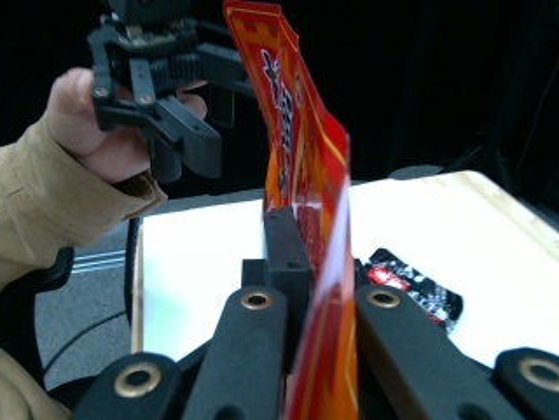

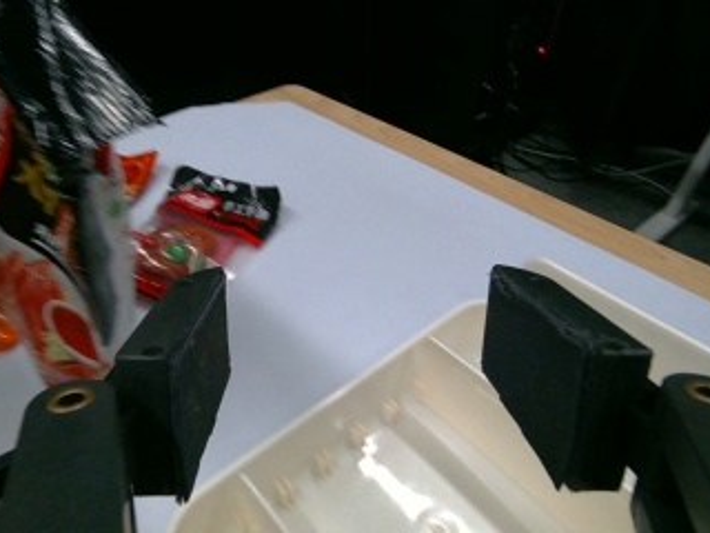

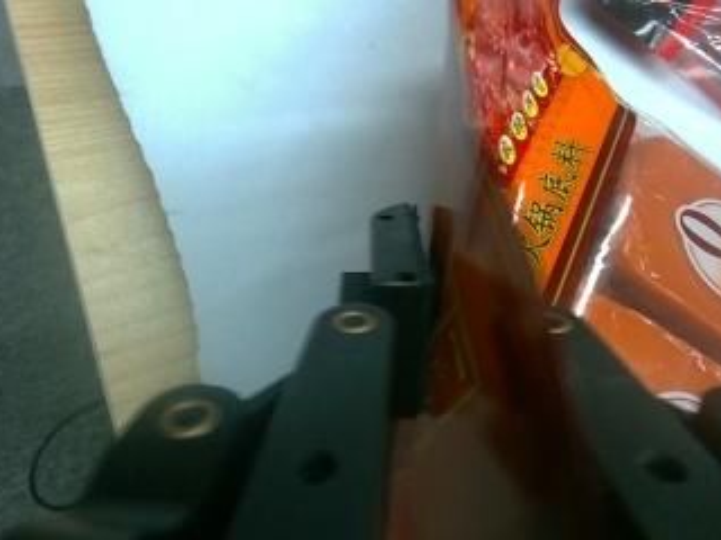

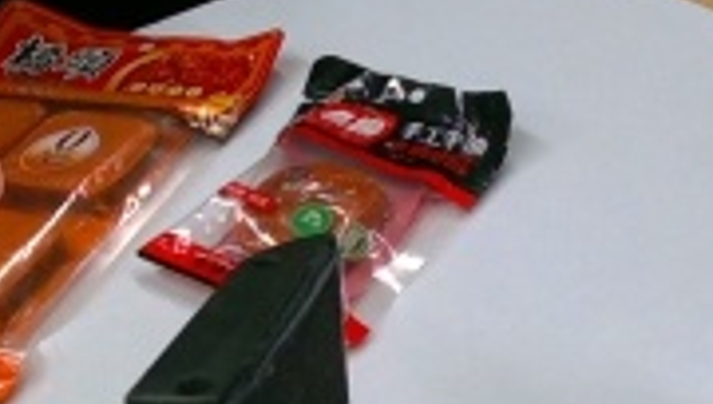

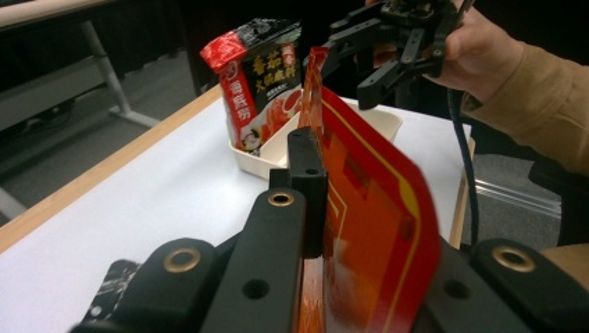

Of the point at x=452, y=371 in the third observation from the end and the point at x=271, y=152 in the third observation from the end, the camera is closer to the point at x=452, y=371 in the third observation from the end.
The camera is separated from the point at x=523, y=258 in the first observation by 0.494 m.
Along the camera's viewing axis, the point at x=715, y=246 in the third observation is 0.137 m out.
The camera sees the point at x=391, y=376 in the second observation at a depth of 0.271 m.
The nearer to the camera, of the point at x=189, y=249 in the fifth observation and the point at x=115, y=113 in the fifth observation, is the point at x=189, y=249 in the fifth observation.
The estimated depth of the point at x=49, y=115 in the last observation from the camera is 1.892 m.
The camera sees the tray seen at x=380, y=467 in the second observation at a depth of 0.268 m.
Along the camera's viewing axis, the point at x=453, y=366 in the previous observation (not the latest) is 0.313 m out.
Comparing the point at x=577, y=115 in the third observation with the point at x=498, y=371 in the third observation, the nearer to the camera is the point at x=498, y=371 in the third observation.
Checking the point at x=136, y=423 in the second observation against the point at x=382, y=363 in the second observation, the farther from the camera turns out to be the point at x=382, y=363 in the second observation.
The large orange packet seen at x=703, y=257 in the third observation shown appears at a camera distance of 0.134 m.
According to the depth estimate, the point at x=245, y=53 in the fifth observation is 0.386 m from the camera.
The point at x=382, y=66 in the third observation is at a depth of 0.149 m.
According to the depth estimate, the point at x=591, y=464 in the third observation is 0.051 m from the camera.
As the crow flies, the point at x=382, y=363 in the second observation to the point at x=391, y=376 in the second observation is 0.016 m.
